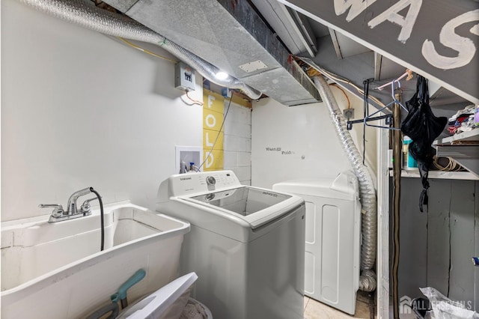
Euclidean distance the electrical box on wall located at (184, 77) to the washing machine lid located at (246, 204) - 0.92 metres
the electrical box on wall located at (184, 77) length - 0.19 metres
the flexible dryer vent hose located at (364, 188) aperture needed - 0.09 metres
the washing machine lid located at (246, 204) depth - 1.36 metres
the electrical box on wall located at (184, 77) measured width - 0.13 metres
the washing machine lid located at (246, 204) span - 0.65 metres
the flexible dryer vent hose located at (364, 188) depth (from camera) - 1.54 metres
